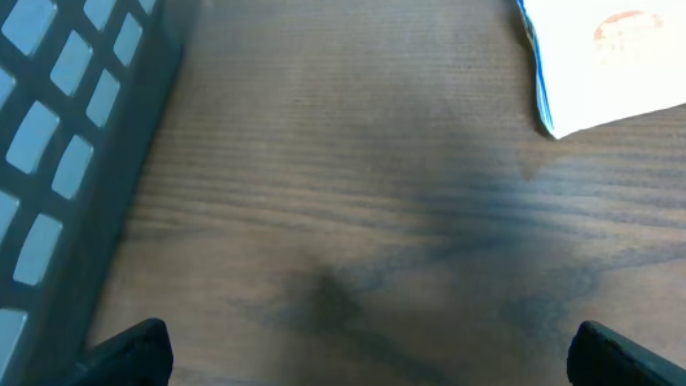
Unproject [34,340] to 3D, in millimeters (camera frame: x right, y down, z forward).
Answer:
(-116, 55, 163)

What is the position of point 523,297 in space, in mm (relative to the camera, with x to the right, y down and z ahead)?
(76, 44, 171)

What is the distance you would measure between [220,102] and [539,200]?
181 millimetres

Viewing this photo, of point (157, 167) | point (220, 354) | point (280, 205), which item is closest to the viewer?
point (220, 354)

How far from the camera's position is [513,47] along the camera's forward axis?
228 millimetres

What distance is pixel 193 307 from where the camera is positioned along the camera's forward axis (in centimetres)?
19.8

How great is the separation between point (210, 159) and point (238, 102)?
1.52 inches

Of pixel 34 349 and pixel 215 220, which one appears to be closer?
pixel 34 349

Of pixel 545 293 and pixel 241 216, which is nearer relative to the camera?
pixel 545 293

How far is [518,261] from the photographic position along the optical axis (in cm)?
17.8

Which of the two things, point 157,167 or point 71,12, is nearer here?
point 71,12

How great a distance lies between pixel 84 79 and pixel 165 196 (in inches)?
2.75

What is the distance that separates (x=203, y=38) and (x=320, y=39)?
0.079m

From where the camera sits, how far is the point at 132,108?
215mm

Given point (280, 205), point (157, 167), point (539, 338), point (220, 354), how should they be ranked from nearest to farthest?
1. point (539, 338)
2. point (220, 354)
3. point (280, 205)
4. point (157, 167)

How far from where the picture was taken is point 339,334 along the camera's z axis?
0.590 ft

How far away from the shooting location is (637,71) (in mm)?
184

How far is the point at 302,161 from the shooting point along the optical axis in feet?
0.725

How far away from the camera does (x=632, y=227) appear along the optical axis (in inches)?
6.86

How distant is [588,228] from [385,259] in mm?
91

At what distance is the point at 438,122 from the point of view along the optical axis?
0.216 metres

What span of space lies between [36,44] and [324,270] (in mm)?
139

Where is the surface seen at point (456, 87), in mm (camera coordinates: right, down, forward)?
(61, -57, 223)
